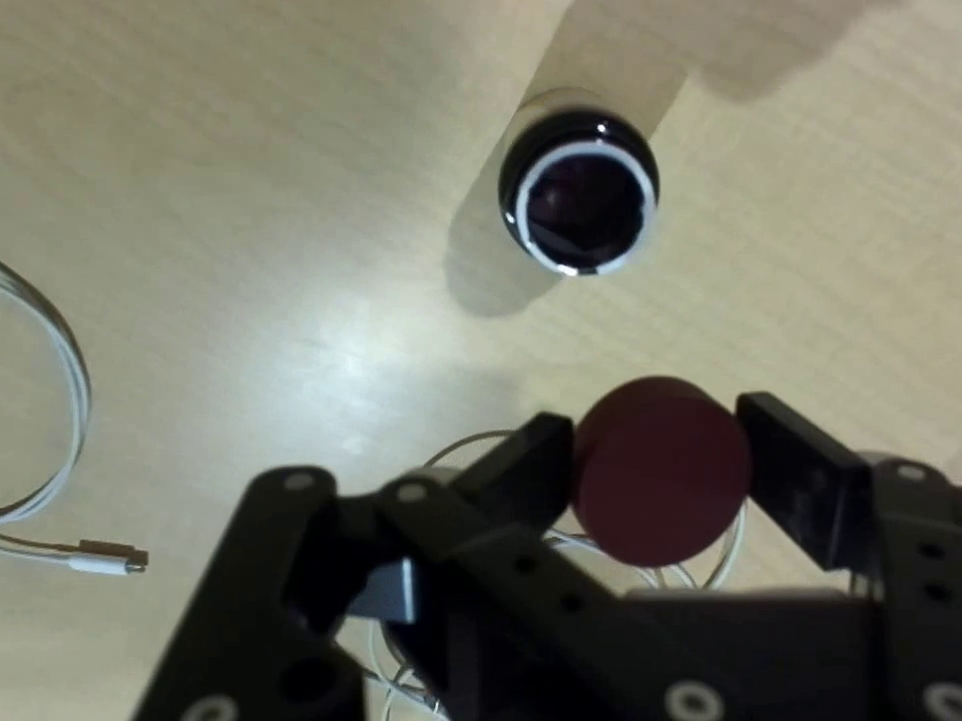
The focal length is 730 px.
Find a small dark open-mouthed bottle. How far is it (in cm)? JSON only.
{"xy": [580, 194], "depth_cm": 19.6}
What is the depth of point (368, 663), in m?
0.378
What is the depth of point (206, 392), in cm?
31.7
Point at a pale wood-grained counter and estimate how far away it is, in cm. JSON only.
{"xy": [272, 190], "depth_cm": 28.0}
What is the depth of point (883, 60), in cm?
25.7
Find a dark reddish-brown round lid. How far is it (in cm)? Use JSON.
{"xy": [659, 473], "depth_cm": 15.6}
